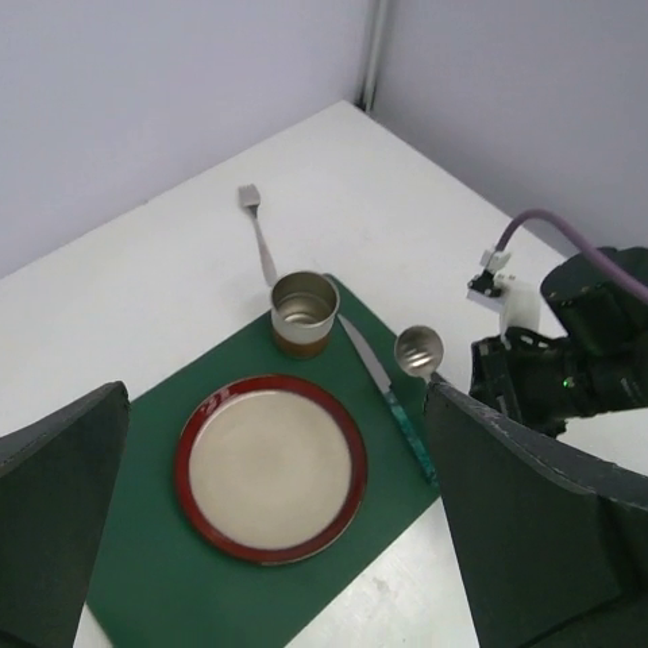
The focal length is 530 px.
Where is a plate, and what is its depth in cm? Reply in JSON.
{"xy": [270, 452], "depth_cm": 56.9}
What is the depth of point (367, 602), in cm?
50.5
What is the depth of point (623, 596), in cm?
6.4
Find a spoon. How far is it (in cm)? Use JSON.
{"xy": [417, 344], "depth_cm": 52.9}
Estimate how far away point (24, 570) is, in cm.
9.0
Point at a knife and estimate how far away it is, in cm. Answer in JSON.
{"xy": [378, 374], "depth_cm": 62.7}
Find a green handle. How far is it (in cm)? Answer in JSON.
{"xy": [408, 431], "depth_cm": 58.8}
